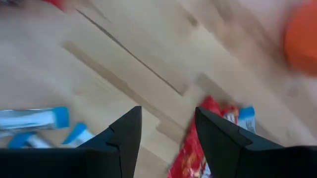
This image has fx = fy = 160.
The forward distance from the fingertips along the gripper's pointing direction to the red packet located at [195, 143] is 3.3 inches.
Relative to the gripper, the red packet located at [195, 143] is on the right.
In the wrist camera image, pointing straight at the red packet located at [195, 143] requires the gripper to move down.
